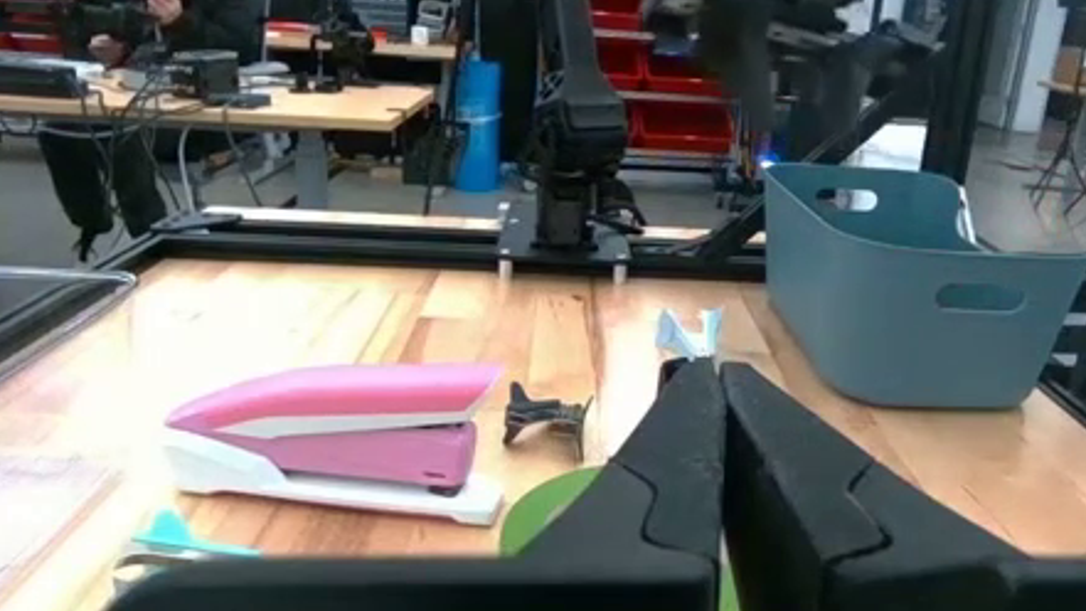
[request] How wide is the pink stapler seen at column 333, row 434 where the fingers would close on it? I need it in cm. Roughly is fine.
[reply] Around 7 centimetres, I'd say.
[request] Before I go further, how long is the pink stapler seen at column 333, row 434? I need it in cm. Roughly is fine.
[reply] Roughly 15 centimetres at its longest.
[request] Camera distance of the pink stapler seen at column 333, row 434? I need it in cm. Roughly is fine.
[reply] It's 39 centimetres away.
